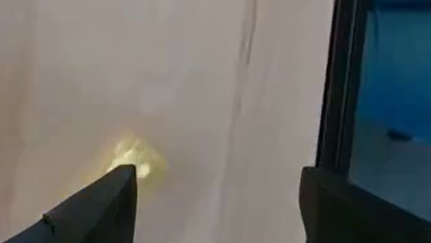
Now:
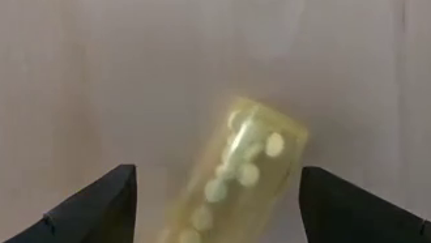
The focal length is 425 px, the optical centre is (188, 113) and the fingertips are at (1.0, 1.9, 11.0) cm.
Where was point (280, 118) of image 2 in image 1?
[151, 151]
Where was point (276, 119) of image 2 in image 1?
[148, 152]
